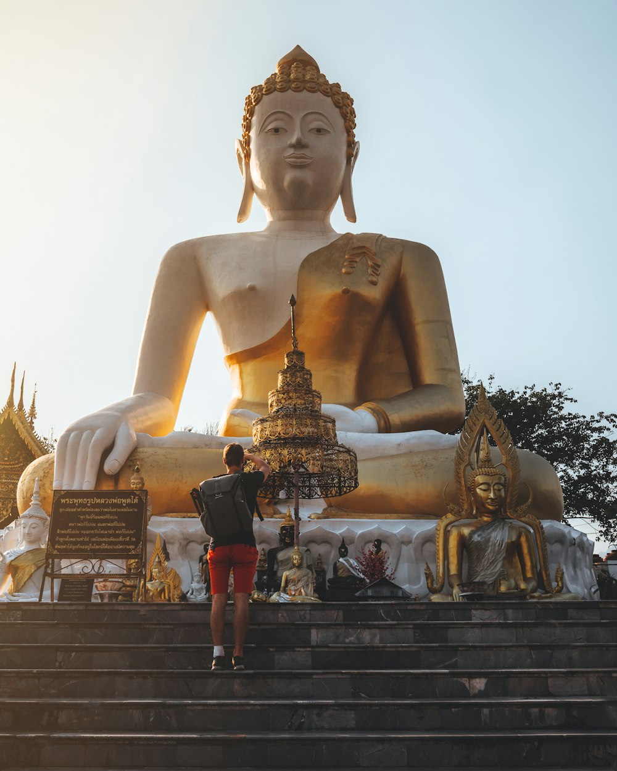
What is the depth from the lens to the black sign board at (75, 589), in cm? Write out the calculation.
Edges: (59, 589), (92, 589)
Real size across the view ≈ 27.6 cm
Size in the image = 92 − 59 = 33 px
Focal length ≈ 930 px
Distance = focal length × real size / size in the image = 930 × 27.6 / 33 = 777.8 cm
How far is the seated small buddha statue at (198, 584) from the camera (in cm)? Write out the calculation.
Edges: (198, 570), (198, 601)
Real size across the view ≈ 26.6 cm
Size in the image = 601 − 570 = 31 px
Distance = focal length × real size / size in the image = 930 × 26.6 / 31 = 798.0 cm
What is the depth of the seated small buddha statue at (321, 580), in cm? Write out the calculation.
Edges: (319, 553), (322, 600)
Real size across the view ≈ 39.3 cm
Size in the image = √((322 − 319)² + (600 − 553)²) = 47 px
Distance = focal length × real size / size in the image = 930 × 39.3 / 47 = 777.6 cm
